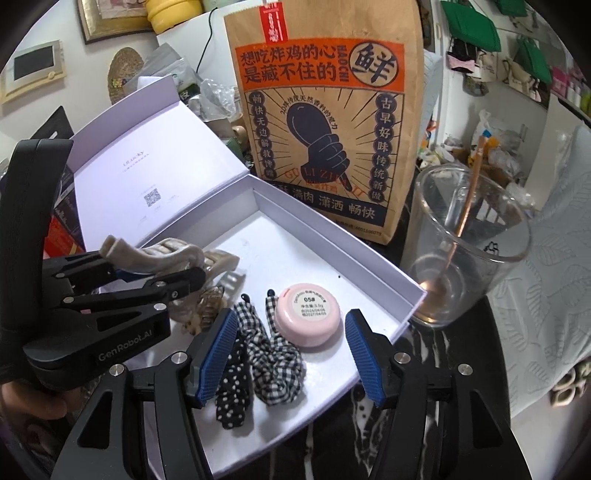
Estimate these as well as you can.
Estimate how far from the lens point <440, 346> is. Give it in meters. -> roughly 0.151m
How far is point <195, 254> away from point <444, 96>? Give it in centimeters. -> roughly 192.5cm
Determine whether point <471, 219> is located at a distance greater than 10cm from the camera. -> yes
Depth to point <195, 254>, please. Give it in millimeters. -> roughly 163mm
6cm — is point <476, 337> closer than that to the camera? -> no
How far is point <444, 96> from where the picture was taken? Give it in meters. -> roughly 1.104m
